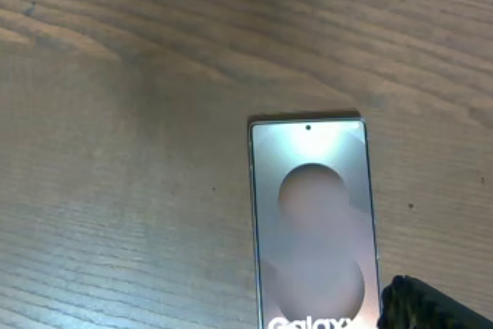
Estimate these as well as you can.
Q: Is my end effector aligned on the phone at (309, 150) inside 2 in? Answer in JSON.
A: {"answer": false}
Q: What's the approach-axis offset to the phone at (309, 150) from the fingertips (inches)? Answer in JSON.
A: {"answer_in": 7.8}
